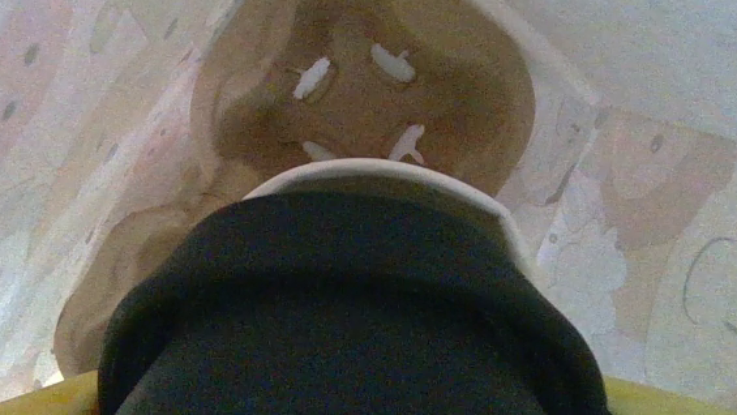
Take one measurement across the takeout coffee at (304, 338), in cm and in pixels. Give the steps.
Real span: about 7.0 cm
Edges: (105, 338), (582, 338)
Span in the image = 582 - 105 = 477 px
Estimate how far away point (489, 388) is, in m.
0.063
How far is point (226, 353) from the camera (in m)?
0.065
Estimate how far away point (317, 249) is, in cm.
7.4
